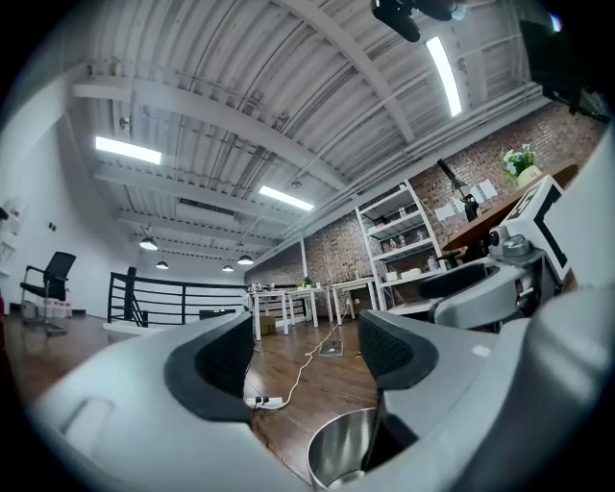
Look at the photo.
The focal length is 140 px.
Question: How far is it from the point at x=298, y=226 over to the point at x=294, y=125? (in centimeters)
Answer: 269.0

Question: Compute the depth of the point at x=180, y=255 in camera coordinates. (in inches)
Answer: 194.7

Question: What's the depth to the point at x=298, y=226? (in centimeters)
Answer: 422.9

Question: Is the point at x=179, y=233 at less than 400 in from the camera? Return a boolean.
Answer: true

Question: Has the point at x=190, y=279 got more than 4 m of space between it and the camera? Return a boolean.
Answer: true

